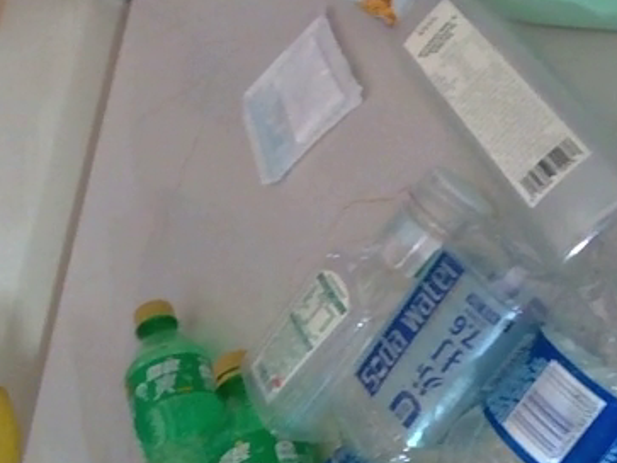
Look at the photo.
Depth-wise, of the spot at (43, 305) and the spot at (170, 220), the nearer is the spot at (170, 220).
